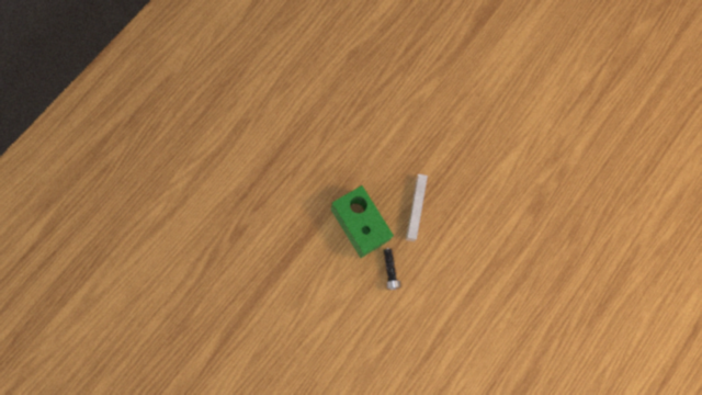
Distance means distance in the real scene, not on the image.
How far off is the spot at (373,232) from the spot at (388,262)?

2 in

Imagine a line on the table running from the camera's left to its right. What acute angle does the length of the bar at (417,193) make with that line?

79°

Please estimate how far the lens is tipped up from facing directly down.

13°

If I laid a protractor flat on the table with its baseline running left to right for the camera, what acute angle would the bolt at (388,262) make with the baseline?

82°

